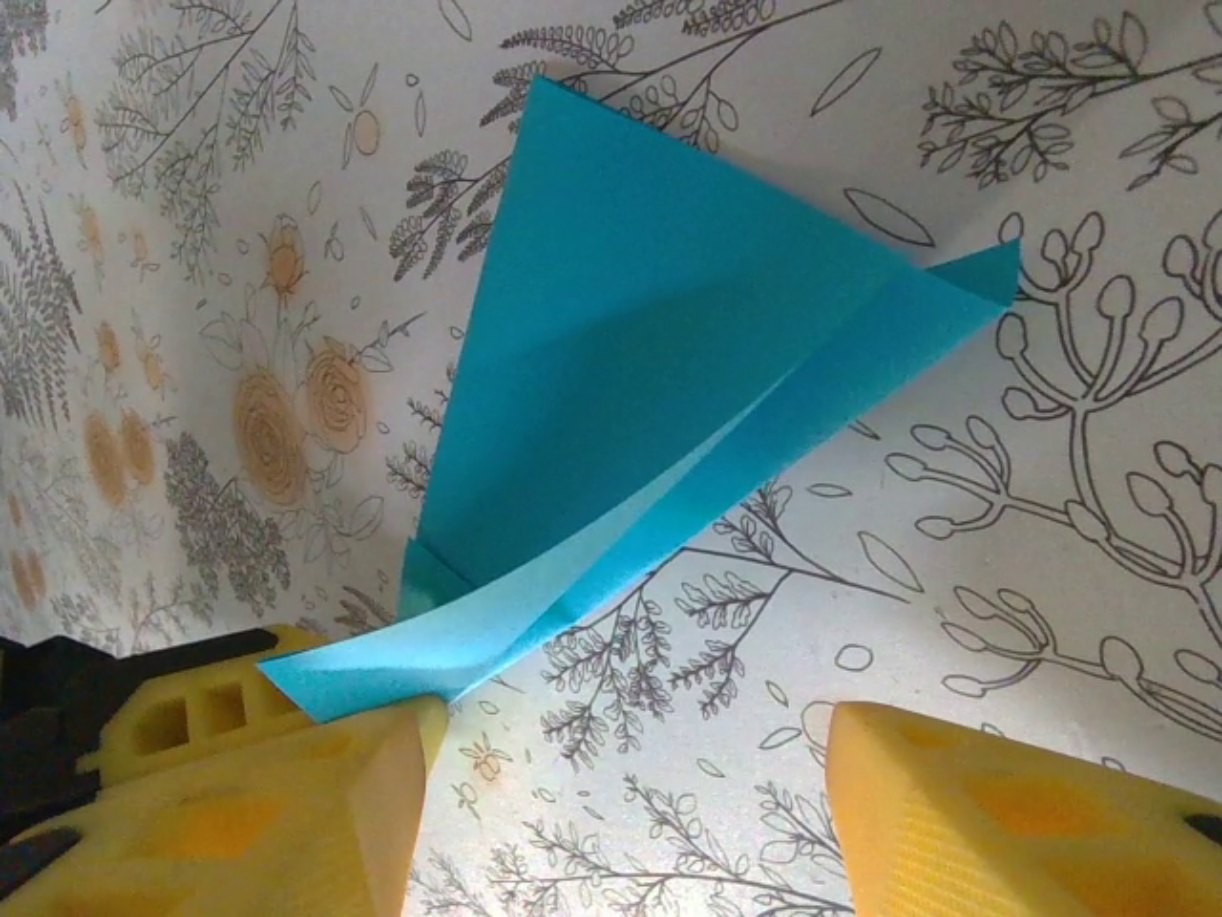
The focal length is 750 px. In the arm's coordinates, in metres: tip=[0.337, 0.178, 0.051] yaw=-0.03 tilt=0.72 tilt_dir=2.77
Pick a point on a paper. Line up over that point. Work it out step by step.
Paper: pixel (680, 325)
Spot straight below the gripper: (773, 634)
Gap right in the picture ≈ -0.014 m
Gap up in the picture ≈ 0.050 m
Picture right, in the arm's axes = (cos(yaw), sin(yaw)) = (cos(-0.03), sin(-0.03)) = (1.000, -0.030)
Picture up, in the arm's axes = (-sin(yaw), cos(yaw)) = (0.030, 1.000)
Move = gap right × picture right + gap up × picture up = -0.014 × (1.000, -0.030) + 0.050 × (0.030, 1.000) = (-0.013, 0.050) m
Goal = tip + move = (0.337, 0.178) + (-0.013, 0.050) = (0.324, 0.228) m
Length of the move = √((-0.013)² + 0.050²) = 0.052 m
Lined up already (within 0.02 m)? 0.052 ≥ 0.02, so no
